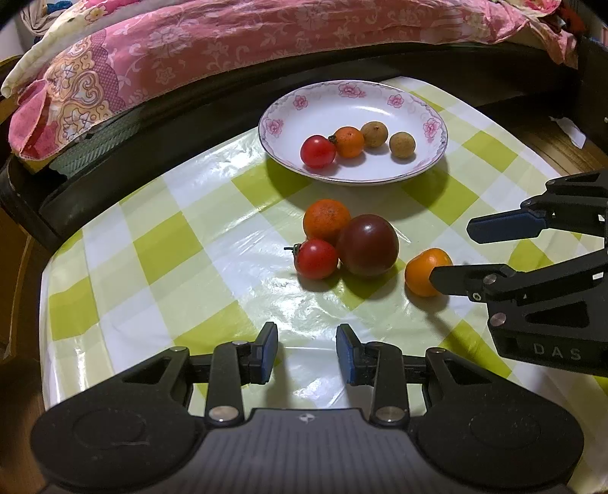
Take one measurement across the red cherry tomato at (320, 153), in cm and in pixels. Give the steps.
True size: about 3.0 cm
Edge pixels: (302, 144), (333, 160)
Apparent size = sqrt((333 - 302)^2 + (160 - 144)^2) = 35 px
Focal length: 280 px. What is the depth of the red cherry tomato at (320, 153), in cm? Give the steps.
Depth = focal length * true size / apparent size = 280 * 3.0 / 35 = 24.0 cm
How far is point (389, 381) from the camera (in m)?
0.075
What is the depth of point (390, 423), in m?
0.057
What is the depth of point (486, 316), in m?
0.167
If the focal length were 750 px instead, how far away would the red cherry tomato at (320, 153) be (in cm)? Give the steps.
Depth = focal length * true size / apparent size = 750 * 3.0 / 35 = 64.3 cm
